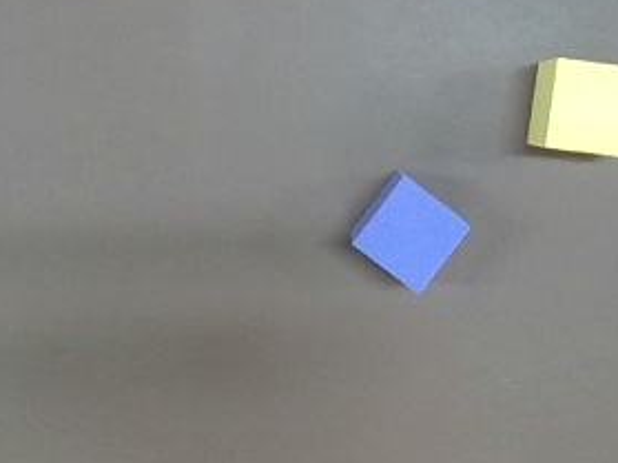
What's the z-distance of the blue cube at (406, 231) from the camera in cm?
59.5 centimetres, roughly.
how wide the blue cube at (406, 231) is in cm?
6.5 centimetres wide.
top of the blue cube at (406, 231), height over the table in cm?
It reaches 6.0 centimetres.
